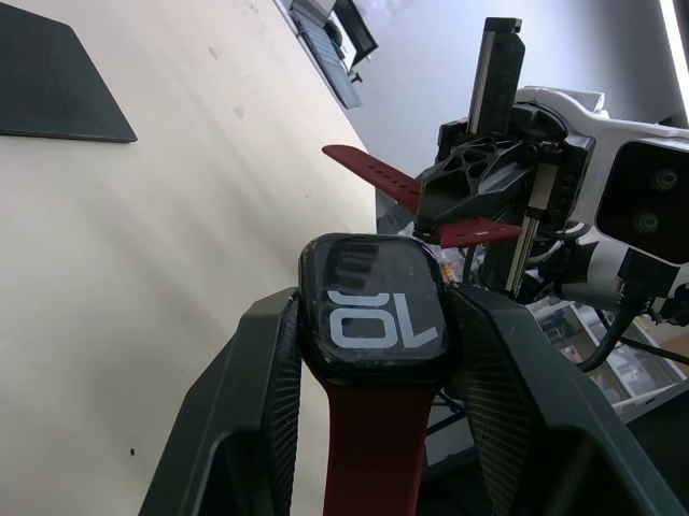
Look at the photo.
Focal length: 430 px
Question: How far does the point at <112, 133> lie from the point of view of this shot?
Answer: 0.168 meters

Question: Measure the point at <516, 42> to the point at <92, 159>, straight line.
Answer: 0.159 meters

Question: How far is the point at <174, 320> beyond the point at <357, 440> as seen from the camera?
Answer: 0.057 meters

